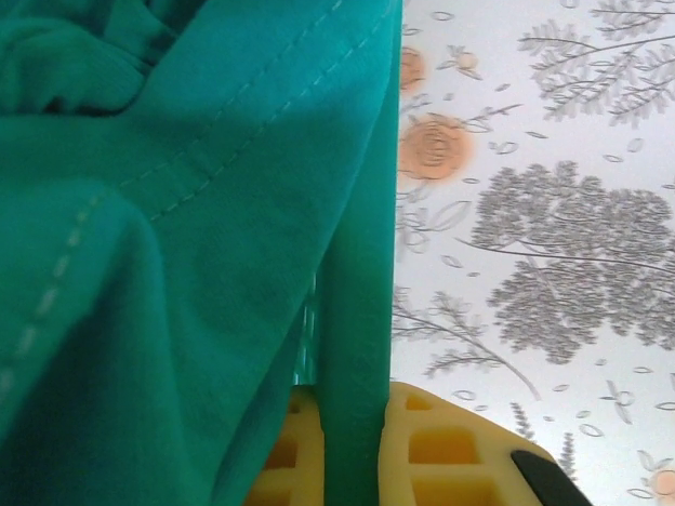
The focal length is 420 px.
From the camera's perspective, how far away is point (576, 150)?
189 mm

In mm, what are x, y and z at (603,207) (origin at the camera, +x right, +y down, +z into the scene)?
(121, -21, 189)

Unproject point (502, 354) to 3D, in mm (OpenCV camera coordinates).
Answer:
(74, 45, 187)

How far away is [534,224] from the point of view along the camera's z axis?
188 millimetres

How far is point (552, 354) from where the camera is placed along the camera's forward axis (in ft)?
0.614

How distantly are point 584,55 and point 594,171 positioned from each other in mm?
54

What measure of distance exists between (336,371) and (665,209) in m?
0.191

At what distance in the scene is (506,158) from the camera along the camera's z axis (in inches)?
7.44

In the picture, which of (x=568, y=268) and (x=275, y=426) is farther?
(x=568, y=268)

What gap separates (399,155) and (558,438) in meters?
0.146

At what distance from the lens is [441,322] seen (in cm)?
18.7

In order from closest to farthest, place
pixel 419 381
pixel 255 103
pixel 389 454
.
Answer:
1. pixel 389 454
2. pixel 255 103
3. pixel 419 381

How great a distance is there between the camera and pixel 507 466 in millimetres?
60

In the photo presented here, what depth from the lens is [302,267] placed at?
0.078m

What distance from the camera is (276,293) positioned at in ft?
0.243

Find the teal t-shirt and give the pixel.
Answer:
(154, 263)

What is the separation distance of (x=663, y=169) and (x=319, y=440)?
0.675ft

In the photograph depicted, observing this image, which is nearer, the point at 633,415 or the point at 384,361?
the point at 384,361
